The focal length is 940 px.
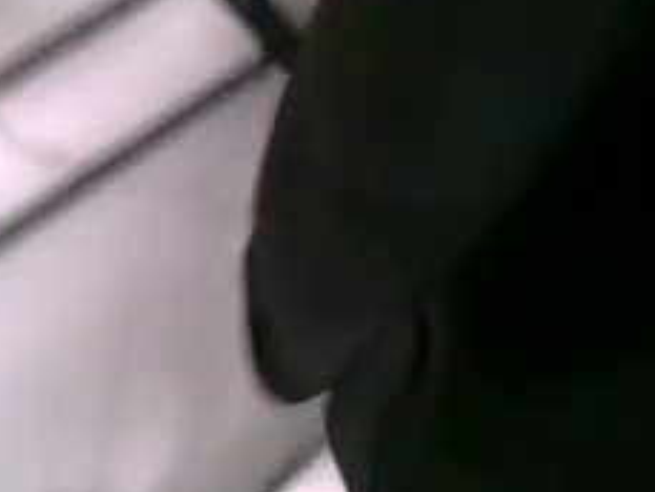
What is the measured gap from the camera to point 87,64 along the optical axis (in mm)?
922

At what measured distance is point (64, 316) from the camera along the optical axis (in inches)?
32.61

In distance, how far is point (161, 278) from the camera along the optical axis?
0.85m

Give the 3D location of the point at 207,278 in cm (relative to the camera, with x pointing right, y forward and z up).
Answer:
(-11.1, 86.1, -3.1)

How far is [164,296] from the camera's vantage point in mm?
849

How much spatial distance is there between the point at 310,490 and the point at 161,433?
27.3cm

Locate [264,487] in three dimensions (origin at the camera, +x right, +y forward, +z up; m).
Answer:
(-0.054, 0.801, -0.206)

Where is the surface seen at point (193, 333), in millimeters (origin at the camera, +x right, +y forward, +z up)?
(-122, 841, -79)

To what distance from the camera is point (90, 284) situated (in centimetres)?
84.1

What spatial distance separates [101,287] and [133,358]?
73mm

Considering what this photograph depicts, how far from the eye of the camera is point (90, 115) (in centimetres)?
90.1

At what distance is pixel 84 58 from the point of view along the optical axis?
3.031 ft

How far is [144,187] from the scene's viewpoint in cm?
88.3

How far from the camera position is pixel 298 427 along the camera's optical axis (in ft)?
2.69
